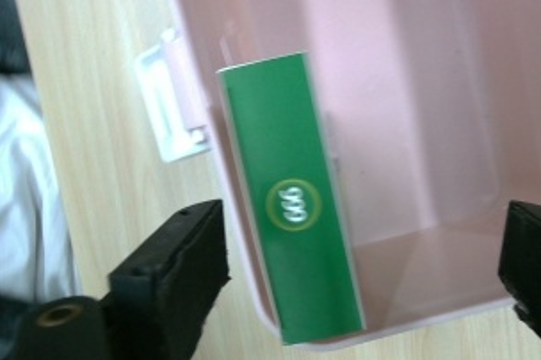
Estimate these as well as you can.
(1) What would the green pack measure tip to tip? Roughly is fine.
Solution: Roughly 8 cm.
